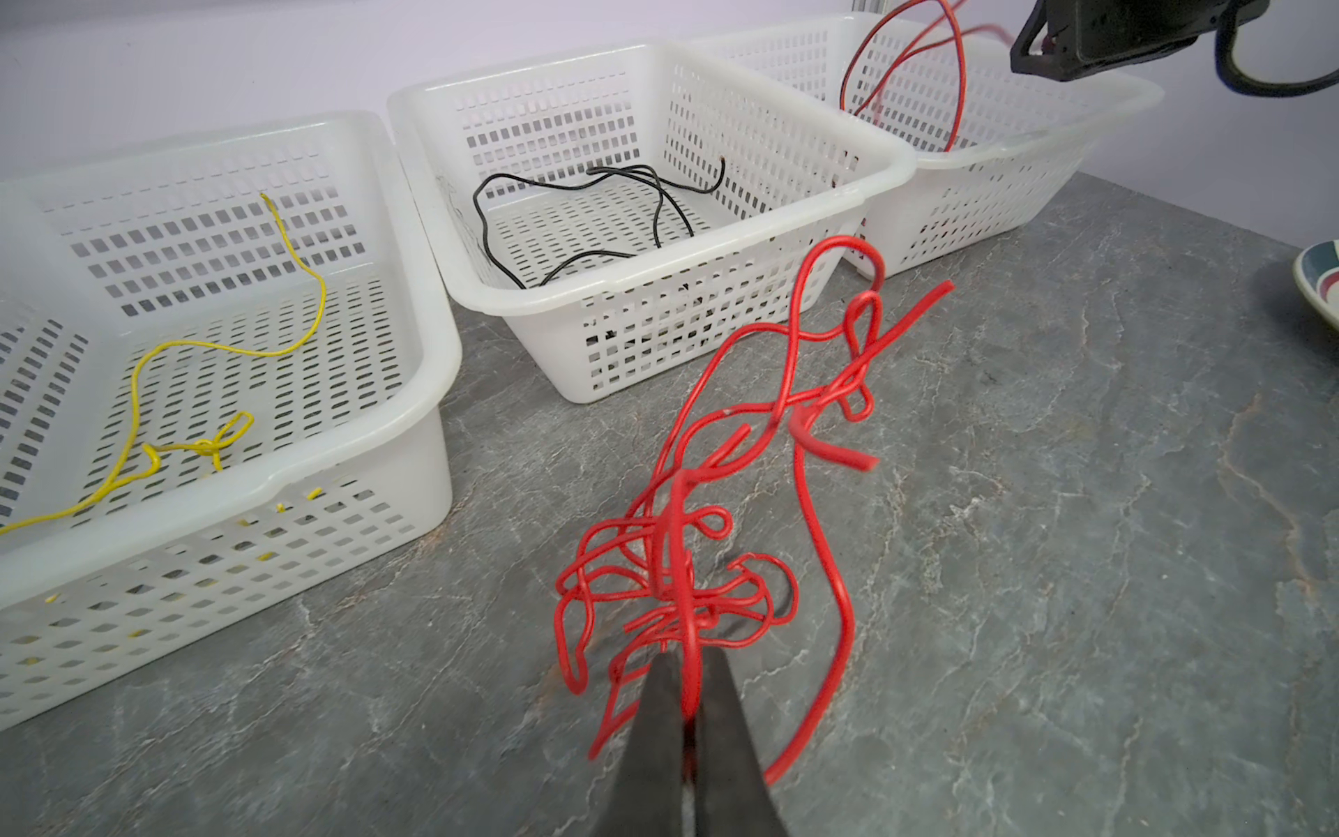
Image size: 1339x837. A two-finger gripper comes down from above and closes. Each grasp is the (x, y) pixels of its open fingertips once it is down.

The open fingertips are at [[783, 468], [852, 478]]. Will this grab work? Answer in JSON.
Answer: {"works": false, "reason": "off_balance"}

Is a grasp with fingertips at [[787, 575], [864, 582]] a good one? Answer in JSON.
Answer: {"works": true}

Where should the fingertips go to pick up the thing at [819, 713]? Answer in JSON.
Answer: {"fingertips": [[802, 618], [877, 632]]}

